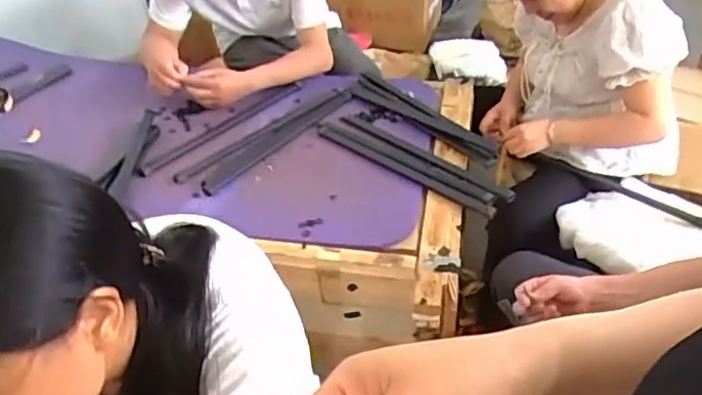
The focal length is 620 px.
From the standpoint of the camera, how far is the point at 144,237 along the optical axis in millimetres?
642

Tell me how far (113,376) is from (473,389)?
0.42m

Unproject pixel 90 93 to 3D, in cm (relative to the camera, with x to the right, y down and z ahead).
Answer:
(-60.7, -24.5, 150.0)

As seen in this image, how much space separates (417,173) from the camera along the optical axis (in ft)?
3.97

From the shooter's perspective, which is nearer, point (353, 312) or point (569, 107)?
point (353, 312)

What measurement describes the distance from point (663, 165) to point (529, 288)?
24.96 inches

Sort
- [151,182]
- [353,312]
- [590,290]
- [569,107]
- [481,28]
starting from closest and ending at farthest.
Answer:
[590,290] < [353,312] < [151,182] < [569,107] < [481,28]

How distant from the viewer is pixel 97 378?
1.632 ft

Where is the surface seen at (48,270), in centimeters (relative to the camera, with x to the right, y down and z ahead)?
(-20.4, 4.9, 44.4)

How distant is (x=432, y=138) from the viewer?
1317 millimetres

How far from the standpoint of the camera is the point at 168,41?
1.62 meters

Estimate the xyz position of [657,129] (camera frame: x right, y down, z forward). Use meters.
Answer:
(0.632, -0.140, 1.230)

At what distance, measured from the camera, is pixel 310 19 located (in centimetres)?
181.0

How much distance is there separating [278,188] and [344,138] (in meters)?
0.21

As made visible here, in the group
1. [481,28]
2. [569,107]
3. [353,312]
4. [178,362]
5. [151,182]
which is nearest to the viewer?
[178,362]

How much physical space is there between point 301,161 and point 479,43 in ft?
4.08

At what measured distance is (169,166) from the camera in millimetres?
1276

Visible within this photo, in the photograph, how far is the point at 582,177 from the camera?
1.37 metres

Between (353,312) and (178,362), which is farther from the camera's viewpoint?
(353,312)

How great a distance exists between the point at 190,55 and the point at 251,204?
40.86 inches

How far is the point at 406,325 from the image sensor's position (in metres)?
1.12

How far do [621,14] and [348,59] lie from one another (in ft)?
2.28

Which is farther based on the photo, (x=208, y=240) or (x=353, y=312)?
(x=353, y=312)
